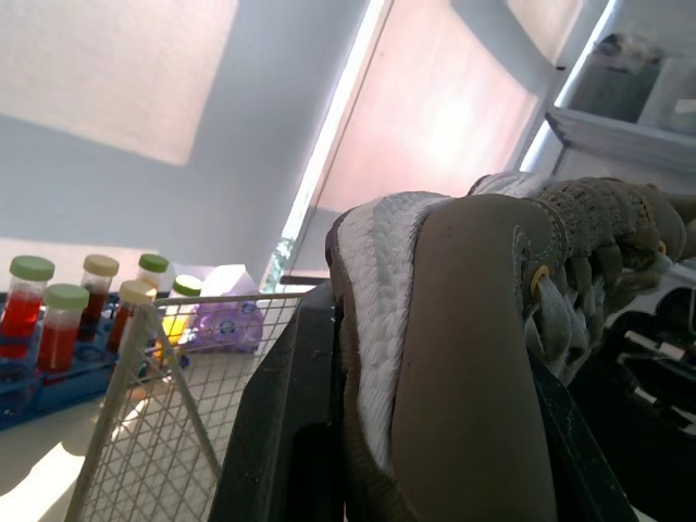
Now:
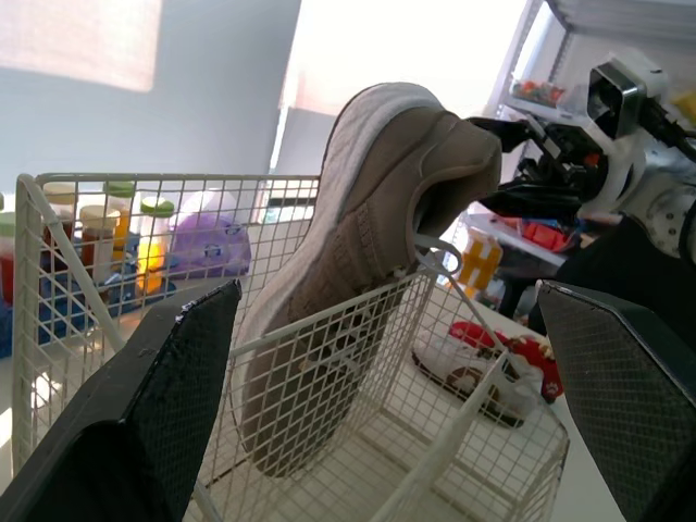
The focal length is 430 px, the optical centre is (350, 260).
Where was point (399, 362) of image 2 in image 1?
hidden
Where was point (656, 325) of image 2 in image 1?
on the gripper
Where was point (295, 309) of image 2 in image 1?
hidden
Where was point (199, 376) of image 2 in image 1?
on the gripper
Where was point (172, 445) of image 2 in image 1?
on the gripper
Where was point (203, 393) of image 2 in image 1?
on the gripper
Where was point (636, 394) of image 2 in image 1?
on the gripper
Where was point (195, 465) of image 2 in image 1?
on the gripper
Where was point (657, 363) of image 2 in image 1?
on the gripper
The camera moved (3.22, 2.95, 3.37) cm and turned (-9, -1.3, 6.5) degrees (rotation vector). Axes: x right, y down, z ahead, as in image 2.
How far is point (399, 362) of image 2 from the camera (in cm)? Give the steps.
In image 1: hidden, so can't triangulate
Depth ~ 39.2 cm
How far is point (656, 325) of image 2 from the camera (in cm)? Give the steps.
In image 1: it moves with the camera, so can't triangulate
Depth ~ 7.1 cm
